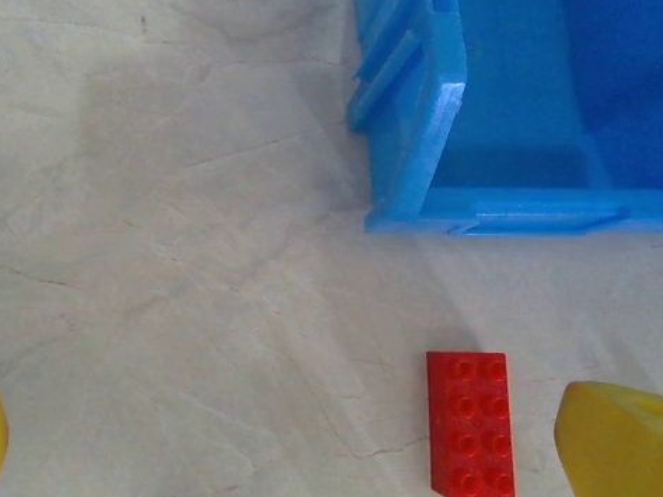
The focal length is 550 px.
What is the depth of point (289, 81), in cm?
29.6
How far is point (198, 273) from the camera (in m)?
0.264
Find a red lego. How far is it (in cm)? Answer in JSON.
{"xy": [468, 424], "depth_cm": 24.6}
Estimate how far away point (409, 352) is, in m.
0.270
